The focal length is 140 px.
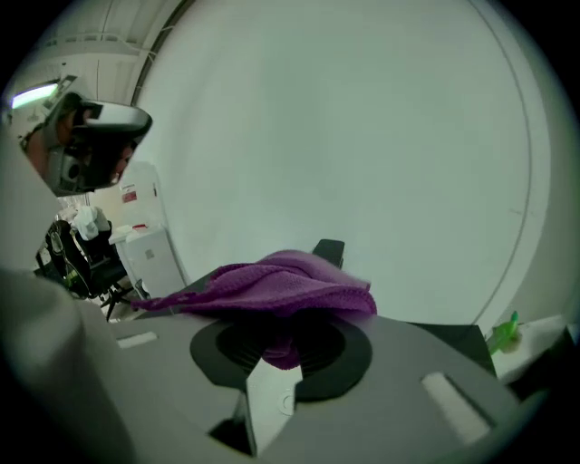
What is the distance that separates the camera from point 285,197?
0.281m

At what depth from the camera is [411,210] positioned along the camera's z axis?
17.7 cm

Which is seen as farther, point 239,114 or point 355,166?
point 239,114

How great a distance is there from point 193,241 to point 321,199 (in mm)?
567

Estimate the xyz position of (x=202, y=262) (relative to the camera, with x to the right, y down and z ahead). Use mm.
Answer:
(-395, 146, 544)

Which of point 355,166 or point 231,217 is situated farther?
point 231,217

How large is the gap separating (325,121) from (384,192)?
0.153 metres

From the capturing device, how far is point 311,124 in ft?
0.675

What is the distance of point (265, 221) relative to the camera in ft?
1.071

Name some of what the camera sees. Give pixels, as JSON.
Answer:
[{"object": "purple cloth", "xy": [271, 288]}, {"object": "dark faucet", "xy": [330, 250]}]

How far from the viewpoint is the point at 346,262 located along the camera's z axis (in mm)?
257

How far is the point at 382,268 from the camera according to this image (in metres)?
0.229

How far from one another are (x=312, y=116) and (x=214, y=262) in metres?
0.559

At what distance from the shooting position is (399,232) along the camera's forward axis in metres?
0.197

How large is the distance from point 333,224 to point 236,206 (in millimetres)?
249

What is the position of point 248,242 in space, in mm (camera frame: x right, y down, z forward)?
(-117, 35, 371)

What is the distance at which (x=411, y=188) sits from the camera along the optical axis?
0.167 metres

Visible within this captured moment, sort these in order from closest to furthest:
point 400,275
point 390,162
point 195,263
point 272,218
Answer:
point 390,162
point 400,275
point 272,218
point 195,263
